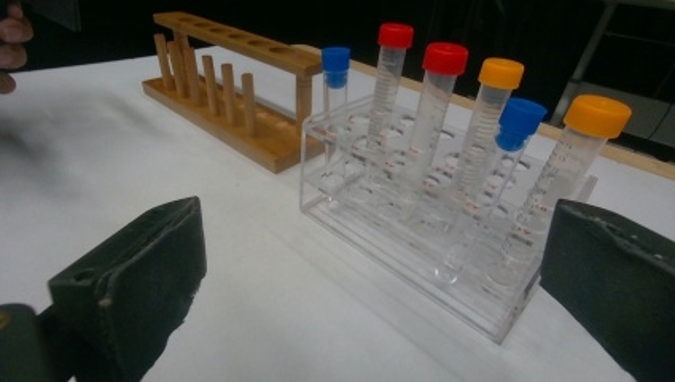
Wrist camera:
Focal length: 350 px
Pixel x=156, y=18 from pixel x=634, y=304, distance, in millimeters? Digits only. 463
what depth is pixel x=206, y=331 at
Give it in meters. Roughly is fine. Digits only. 0.18
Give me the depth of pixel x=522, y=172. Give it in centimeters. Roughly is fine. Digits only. 20
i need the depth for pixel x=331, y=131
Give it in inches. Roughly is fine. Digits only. 9
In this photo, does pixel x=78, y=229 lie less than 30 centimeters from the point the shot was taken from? yes
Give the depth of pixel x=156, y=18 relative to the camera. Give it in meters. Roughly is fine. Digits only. 0.38
